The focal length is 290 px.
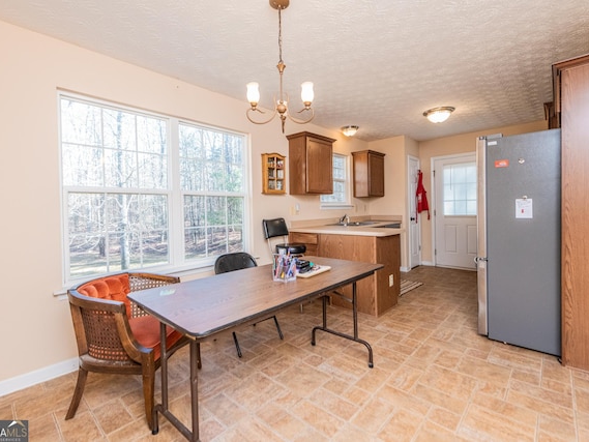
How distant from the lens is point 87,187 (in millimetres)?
2438

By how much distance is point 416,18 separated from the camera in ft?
6.76

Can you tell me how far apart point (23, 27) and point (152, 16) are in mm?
991

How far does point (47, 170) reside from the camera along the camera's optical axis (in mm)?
2211

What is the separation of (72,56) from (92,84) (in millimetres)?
223

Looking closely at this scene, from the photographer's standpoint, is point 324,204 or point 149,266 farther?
point 324,204

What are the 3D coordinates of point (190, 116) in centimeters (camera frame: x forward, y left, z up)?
(307, 110, 111)

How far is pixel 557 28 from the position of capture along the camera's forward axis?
2.21 m

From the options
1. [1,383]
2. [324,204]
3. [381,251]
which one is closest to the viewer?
[1,383]

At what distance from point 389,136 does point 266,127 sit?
2.77 metres

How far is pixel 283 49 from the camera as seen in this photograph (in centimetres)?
242

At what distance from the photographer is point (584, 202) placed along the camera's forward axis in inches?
81.4

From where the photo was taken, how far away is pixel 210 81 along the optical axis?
9.85 feet

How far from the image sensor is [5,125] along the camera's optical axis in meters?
2.04

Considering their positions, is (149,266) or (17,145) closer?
(17,145)

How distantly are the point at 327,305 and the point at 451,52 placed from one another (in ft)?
9.77

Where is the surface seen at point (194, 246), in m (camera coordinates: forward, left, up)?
(3.17, 1.10, -0.29)

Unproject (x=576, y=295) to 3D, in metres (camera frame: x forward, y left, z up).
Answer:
(2.12, -2.06, -0.55)

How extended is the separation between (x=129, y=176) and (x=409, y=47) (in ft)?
8.91

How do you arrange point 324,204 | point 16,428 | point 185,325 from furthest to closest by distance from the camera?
point 324,204, point 16,428, point 185,325

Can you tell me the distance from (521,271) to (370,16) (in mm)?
2362

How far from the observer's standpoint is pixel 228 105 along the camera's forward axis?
11.2 ft

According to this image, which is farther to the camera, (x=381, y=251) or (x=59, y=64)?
(x=381, y=251)
